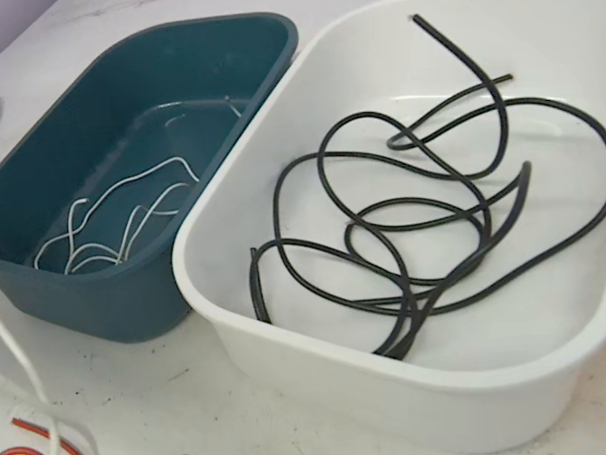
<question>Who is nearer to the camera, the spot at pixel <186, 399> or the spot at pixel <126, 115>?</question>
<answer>The spot at pixel <186, 399>.</answer>
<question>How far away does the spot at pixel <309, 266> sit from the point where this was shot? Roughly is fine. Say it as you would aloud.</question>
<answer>Three hundred forty millimetres.</answer>
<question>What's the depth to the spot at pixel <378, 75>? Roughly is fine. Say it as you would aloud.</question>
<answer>Four hundred seventeen millimetres.</answer>
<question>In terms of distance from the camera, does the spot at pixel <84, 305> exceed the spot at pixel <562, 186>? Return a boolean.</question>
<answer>False</answer>
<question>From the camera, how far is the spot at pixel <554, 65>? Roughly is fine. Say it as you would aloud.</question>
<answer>Three hundred eighty-eight millimetres.</answer>
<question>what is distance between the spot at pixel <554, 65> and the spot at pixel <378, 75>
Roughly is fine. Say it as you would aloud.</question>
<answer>Eighty-nine millimetres.</answer>
